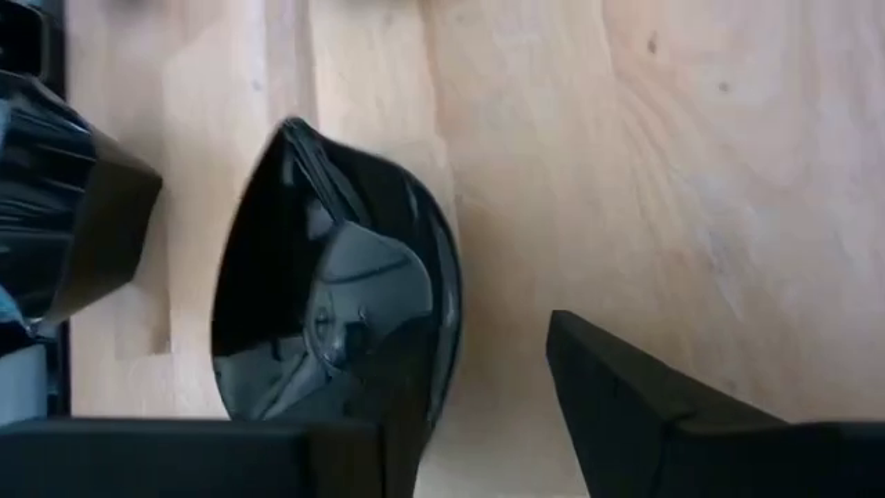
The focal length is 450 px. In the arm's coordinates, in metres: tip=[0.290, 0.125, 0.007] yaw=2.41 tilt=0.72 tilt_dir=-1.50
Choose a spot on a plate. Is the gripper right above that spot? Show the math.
Plate: pixel (333, 318)
Where the gripper would land: (505, 327)
Offset right in the image ≈ -0.032 m
Offset up in the image ≈ 0.002 m
Image right, in the arm's axes = (cos(yaw), sin(yaw)) = (cos(2.41), sin(2.41)) = (-0.744, 0.668)
Image up, in the arm's axes = (-sin(yaw), cos(yaw)) = (-0.668, -0.744)
Move = offset right × image right + offset up × image up = -0.032 × (-0.744, 0.668) + 0.002 × (-0.668, -0.744) = (0.022, -0.023) m
New position = tip + move = (0.290, 0.125) + (0.022, -0.023) = (0.312, 0.102) m
Length of the move = √(0.022² + (-0.023)²) = 0.032 m
Lined up (within 0.02 m)? 0.032 ≥ 0.02, so no
